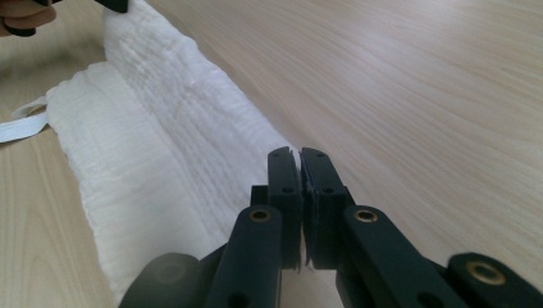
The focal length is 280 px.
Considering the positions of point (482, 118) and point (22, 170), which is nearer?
point (482, 118)

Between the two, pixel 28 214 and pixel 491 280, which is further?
pixel 28 214

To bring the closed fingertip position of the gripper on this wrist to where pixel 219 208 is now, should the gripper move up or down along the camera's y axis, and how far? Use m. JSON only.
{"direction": "down", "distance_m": 0.027}

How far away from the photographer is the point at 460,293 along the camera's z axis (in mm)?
53

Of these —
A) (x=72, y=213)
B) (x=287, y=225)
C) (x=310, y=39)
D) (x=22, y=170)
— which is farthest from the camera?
(x=310, y=39)

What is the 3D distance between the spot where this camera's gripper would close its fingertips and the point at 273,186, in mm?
35

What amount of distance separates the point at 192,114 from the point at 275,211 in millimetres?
162

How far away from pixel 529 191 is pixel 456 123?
59 mm

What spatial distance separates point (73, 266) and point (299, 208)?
16.7 cm

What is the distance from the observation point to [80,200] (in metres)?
0.197

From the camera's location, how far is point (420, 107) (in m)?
0.209

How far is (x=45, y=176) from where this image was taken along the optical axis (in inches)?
8.49

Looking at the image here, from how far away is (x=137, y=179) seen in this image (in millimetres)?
197

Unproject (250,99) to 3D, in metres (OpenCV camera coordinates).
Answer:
(-0.018, -0.046, 0.239)

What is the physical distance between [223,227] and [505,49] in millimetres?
272

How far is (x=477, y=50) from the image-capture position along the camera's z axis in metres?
0.239

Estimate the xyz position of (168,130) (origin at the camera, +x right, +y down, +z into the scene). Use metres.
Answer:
(-0.082, -0.019, 0.222)

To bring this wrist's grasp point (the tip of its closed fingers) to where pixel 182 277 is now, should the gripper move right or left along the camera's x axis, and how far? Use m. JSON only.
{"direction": "left", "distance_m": 0.026}

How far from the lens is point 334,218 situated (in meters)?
0.074

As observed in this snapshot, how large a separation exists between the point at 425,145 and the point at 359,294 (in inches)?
6.23

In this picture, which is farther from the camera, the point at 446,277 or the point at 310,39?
the point at 310,39

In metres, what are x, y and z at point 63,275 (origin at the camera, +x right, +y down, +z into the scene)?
(-0.125, 0.073, 0.166)

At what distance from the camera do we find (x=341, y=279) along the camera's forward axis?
0.072 metres

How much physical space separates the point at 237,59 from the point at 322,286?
21.8 centimetres

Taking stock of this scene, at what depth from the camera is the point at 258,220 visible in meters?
0.067

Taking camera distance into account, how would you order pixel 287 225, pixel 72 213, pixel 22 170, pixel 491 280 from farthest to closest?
pixel 22 170
pixel 72 213
pixel 287 225
pixel 491 280

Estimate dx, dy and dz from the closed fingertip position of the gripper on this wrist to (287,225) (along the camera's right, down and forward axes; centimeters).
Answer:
(-0.4, 1.3, -3.6)
